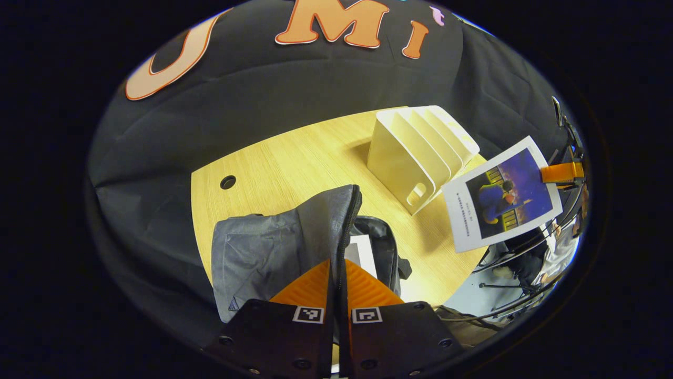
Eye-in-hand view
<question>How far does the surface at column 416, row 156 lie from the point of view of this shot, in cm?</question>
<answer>It's 40.6 centimeters away.</answer>
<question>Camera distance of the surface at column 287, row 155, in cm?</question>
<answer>The depth is 52.6 centimeters.</answer>
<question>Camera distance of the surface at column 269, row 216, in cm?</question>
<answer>Maybe 37.4 centimeters.</answer>
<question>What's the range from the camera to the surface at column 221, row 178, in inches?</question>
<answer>That's 18.0 inches.</answer>
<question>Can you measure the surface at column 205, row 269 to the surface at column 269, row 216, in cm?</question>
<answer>That's roughly 24.6 centimeters.</answer>
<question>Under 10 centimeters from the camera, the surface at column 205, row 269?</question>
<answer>no</answer>
